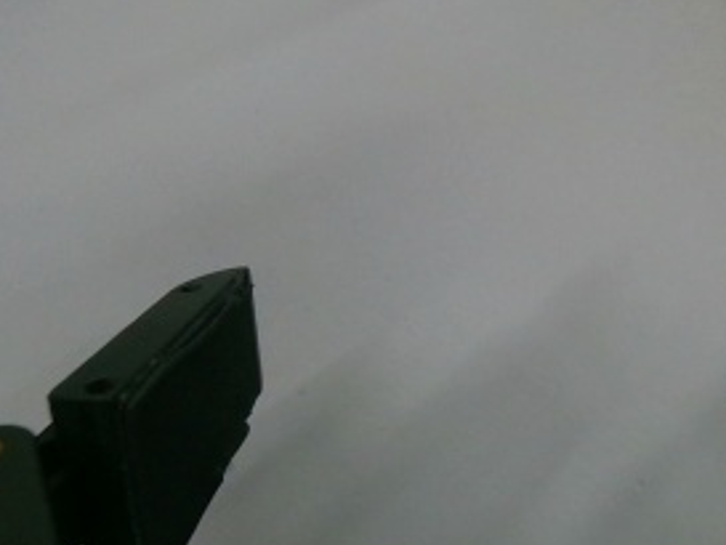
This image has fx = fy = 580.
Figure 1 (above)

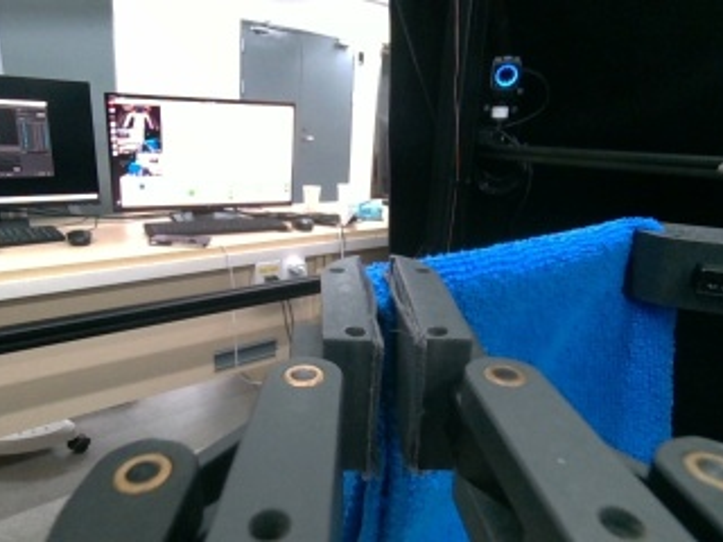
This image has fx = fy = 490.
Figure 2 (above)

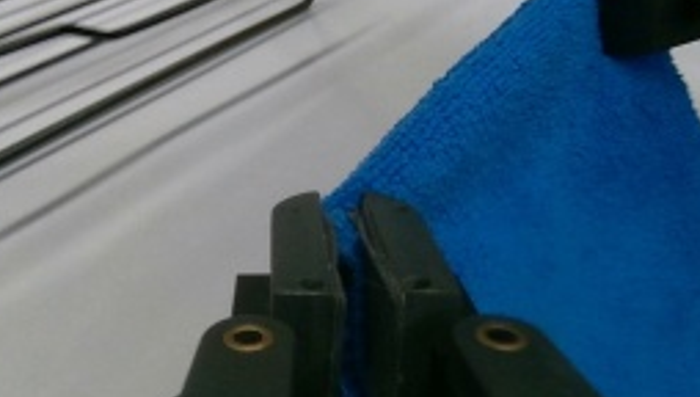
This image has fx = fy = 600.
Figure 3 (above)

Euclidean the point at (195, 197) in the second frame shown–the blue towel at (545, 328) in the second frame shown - 63.6 inches
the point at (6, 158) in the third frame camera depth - 7.4 inches
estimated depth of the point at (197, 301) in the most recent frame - 7.0 inches
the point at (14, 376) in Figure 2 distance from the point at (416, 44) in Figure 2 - 50.0 inches
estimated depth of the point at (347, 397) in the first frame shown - 5.0 inches
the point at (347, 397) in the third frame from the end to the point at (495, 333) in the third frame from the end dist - 1.4 inches
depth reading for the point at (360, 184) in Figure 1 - 6.1 inches
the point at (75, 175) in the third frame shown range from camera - 7.6 inches
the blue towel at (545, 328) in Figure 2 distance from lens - 6.4 inches
